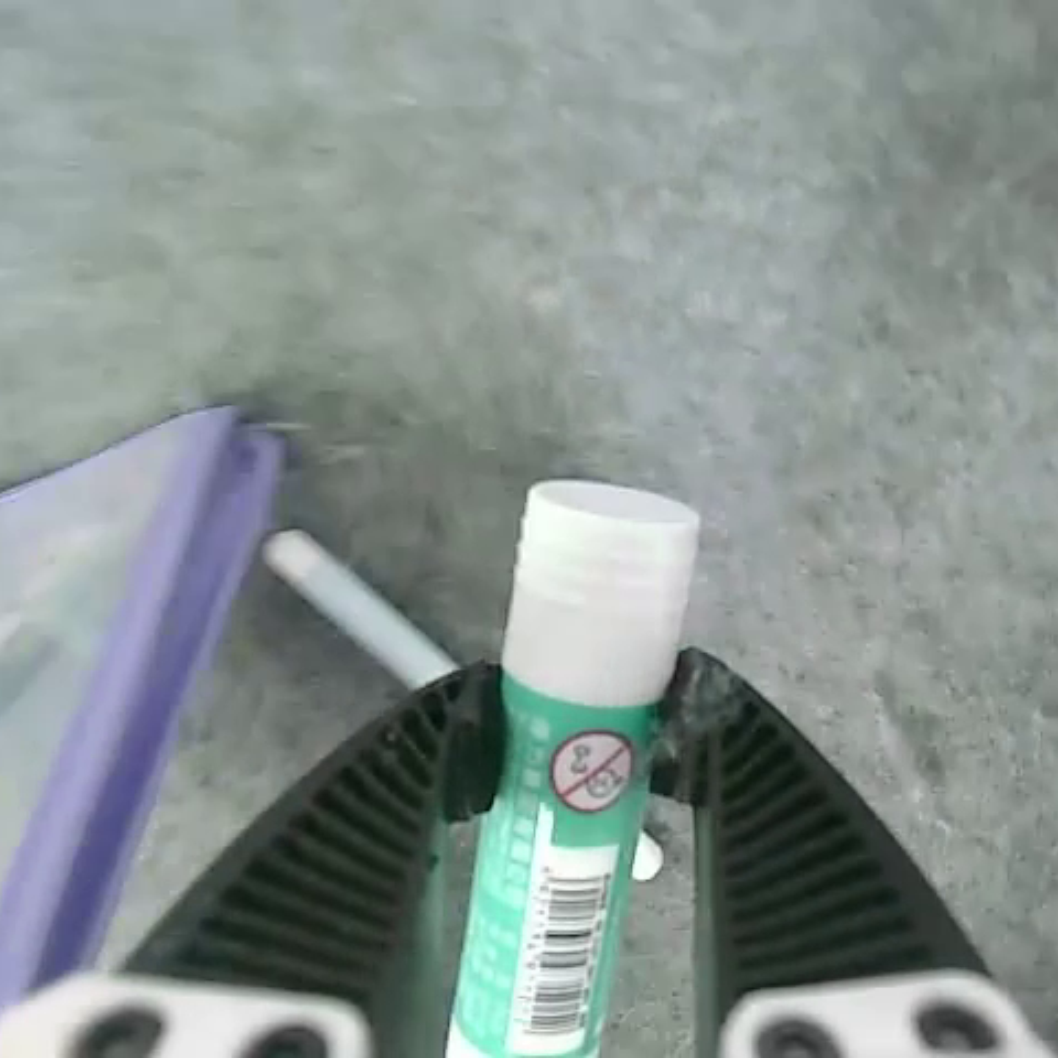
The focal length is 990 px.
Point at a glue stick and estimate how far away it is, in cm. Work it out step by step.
Pixel: (607, 552)
Opposite edges: (502, 767), (646, 789)
Span in pixels = sqrt((646 - 502)^2 + (789 - 767)^2) = 146 px
Physical span ≈ 1.8 cm
Depth = focal length * physical span / span in pixels = 990 * 1.8 / 146 = 12.2 cm
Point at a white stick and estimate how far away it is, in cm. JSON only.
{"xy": [298, 560], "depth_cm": 29.0}
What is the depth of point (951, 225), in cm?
25.1
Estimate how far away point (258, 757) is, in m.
0.30
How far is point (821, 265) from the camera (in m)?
0.26
